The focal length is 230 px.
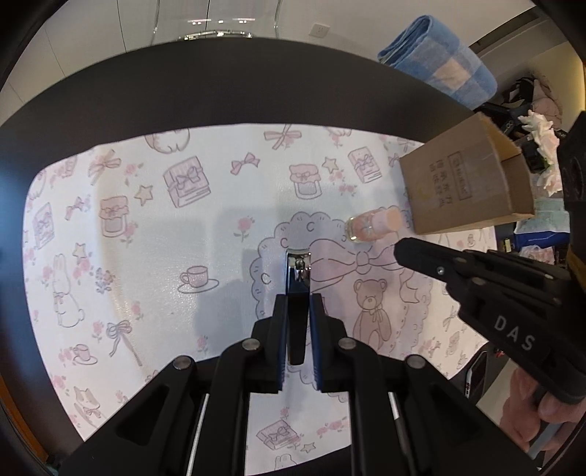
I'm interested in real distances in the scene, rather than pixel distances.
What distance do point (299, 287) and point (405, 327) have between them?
19.8cm

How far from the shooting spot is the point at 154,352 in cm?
15.6

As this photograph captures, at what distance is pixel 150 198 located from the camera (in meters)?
0.169

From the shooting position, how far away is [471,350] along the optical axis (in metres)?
0.303

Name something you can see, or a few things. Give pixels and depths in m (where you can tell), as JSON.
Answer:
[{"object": "folded blue towel", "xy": [440, 59]}, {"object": "dark table", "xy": [220, 84], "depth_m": 0.199}, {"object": "metal nail clipper", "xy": [299, 278], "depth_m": 0.132}, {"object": "small glass bottle", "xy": [374, 227]}, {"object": "open cardboard box", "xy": [465, 179], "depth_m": 0.175}]

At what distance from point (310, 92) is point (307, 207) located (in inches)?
6.07

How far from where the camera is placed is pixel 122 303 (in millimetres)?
151

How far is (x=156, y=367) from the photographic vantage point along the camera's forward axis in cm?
15.4

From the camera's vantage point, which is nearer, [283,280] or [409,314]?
[283,280]

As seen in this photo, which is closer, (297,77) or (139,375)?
(139,375)

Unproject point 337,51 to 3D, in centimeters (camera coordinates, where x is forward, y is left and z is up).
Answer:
(26.4, -7.1, 31.4)

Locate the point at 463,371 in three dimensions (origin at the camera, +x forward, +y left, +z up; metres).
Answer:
(0.285, -0.324, -0.242)

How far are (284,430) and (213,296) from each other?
0.551 ft

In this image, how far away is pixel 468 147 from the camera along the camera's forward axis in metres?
0.161

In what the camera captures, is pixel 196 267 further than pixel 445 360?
No

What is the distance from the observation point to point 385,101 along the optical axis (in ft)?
0.920

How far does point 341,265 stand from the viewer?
0.224 m

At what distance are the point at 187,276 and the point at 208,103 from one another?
17.7 centimetres
